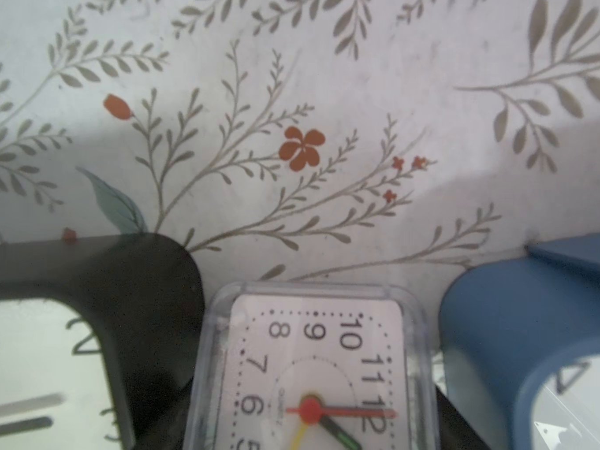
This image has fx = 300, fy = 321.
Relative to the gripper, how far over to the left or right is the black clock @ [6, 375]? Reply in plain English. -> Compared with the fingertips, the black clock @ [6, 375] sits off to the side by 0.089 m left.
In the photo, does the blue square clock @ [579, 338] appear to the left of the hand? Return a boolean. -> False
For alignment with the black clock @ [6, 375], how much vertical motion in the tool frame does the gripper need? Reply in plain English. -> To line the gripper up with the black clock @ [6, 375] in its own frame, it must move 0.012 m up.
